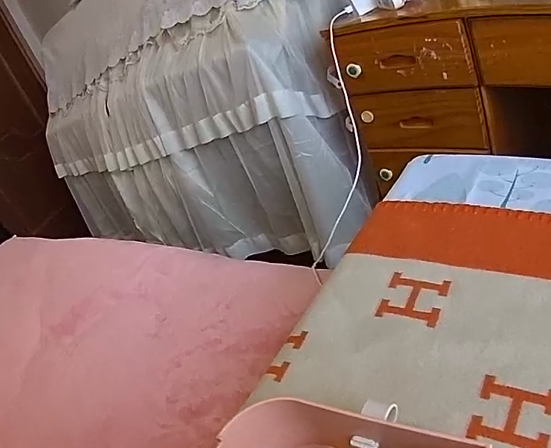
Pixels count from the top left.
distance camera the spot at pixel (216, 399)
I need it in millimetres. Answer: Looks like 477 mm.
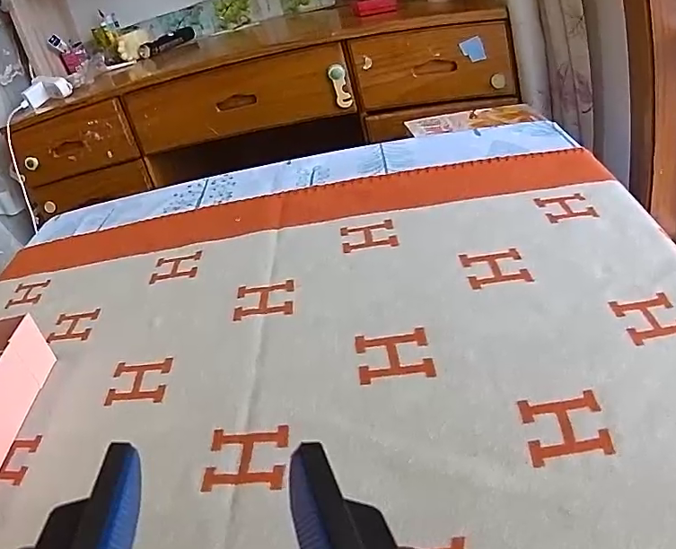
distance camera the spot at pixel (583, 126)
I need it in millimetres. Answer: Looks like 1024 mm.
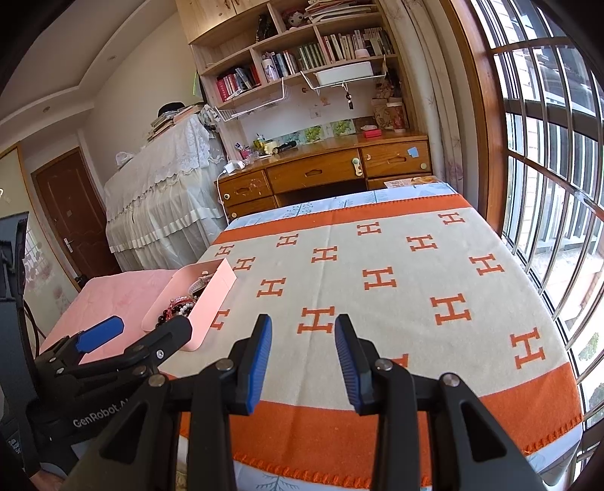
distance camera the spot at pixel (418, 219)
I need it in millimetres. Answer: Looks like 412 mm.
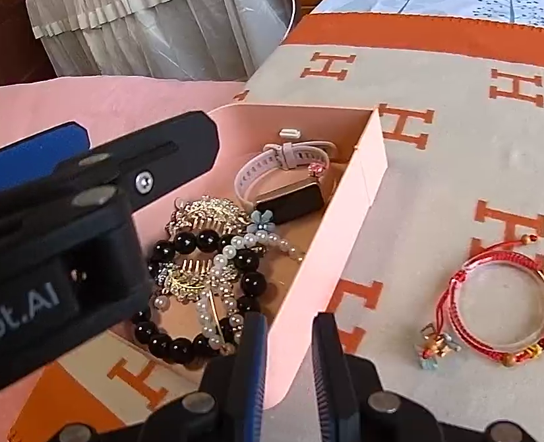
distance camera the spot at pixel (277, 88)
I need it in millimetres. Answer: Looks like 358 mm.
